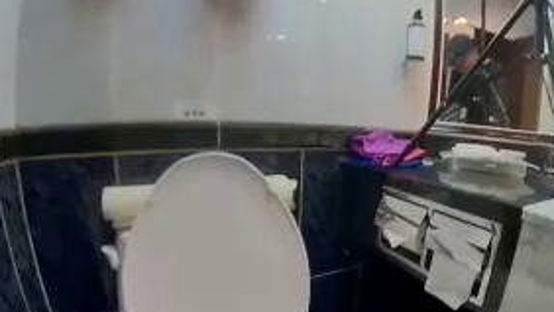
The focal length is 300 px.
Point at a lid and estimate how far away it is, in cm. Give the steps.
Pixel: (215, 275)
Endpoints: (121, 281), (298, 237)
Span in pixels = √((298 − 121)² + (281 − 237)²) = 182 px
Real span ≈ 33.7 cm
Distance from the camera = focal length × real span ÷ span in pixels = 300 × 33.7 ÷ 182 = 55.5 cm
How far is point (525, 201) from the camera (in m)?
0.467
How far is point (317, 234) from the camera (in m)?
0.889
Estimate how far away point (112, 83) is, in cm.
54.3
